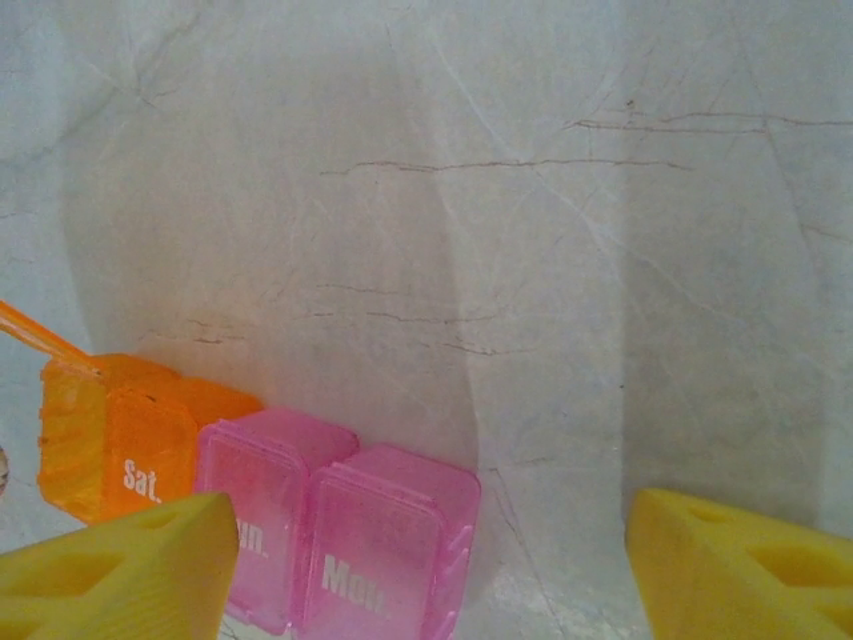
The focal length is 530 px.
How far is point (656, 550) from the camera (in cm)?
8.3
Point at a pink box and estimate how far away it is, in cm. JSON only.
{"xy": [392, 512], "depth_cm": 9.0}
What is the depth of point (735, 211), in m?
0.084
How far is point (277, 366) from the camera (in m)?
0.127
